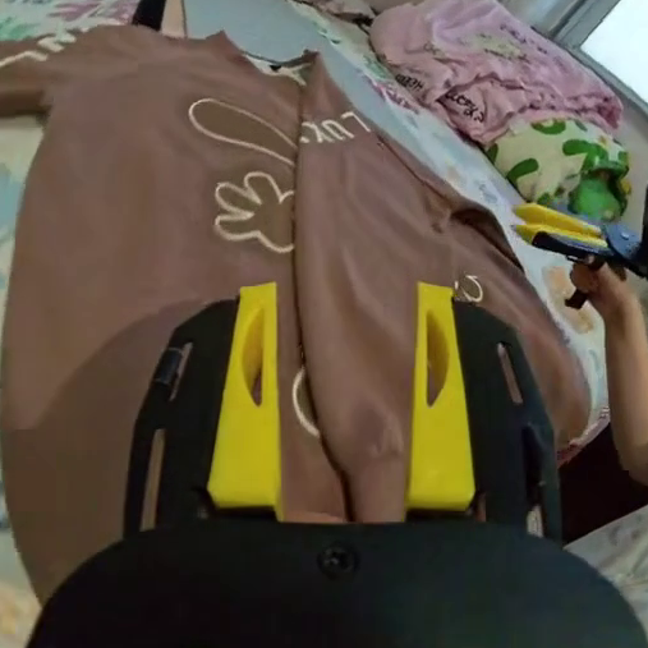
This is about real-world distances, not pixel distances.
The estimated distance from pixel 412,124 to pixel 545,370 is 78.4 centimeters.
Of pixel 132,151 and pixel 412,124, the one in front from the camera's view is pixel 132,151.
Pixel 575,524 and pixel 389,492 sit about 137.5 centimeters from each other.
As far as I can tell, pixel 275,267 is 37.4 centimeters from the camera.
